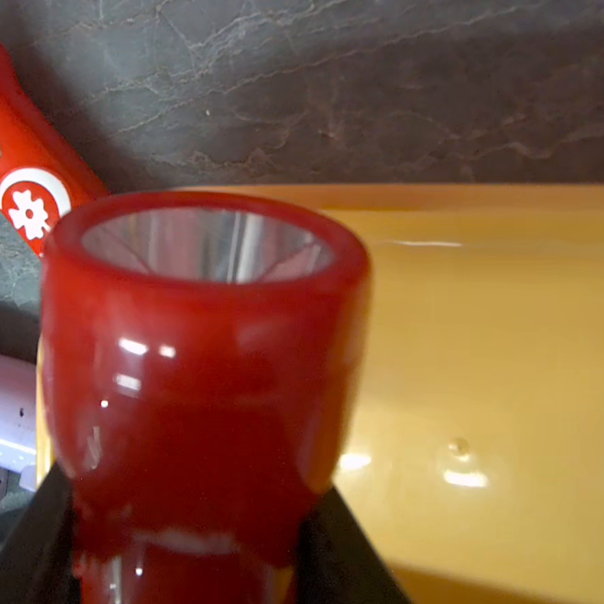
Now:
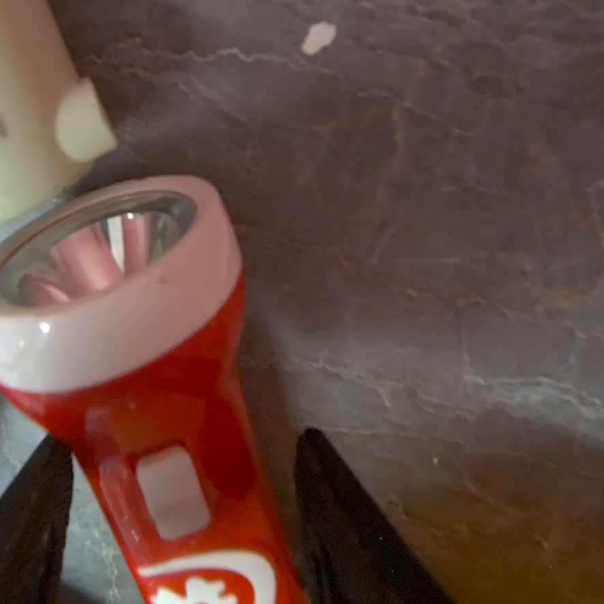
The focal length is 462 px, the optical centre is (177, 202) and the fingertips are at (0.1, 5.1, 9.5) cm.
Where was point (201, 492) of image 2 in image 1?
out of view
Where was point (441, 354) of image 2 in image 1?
[167, 43]
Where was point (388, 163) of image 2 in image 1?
out of view
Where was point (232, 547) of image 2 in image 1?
[22, 167]
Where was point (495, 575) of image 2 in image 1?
[309, 179]
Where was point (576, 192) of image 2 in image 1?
out of view
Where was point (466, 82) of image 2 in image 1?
out of view
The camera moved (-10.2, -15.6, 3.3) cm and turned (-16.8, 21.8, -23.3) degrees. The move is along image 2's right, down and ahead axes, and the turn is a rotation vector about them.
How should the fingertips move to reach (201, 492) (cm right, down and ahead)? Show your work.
Match in image 1: out of view, so can't triangulate
Estimated depth: about 8.1 cm
Right of the camera: about 0.4 cm
Down from the camera: about 4.8 cm
Offset = (right, down, depth) - fingertips = (0.4, 4.8, 8.1) - (0.1, 5.1, 9.5) = (0.3, -0.3, -1.4) cm
Between the fingers? yes
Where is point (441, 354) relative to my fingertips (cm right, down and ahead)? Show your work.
Match in image 1: (167, 43)
Lens distortion: small
With the camera's turn undone = (167, 43) rotated by (16.8, -21.8, 23.3) degrees = (82, -173)
Parallax in y = -173 - 354 = -527 px
Pixels from centre = -173 - 202 = -375 px
Depth = (focal length * move down - pixels from centre * move ahead) / parallax = (462 * (-15.6) - (-375) * 3.3) / (-527) = (-7207.2 - (-1237.5)) / (-527) = -5969.7 / (-527) = 11.3 cm
Right of the camera: about 6.5 cm
Down from the camera: about 3.5 cm
Offset = (right, down, depth) - fingertips = (6.5, 3.5, 11.3) - (0.1, 5.1, 9.5) = (6.4, -1.6, 1.8) cm
Between the fingers? no
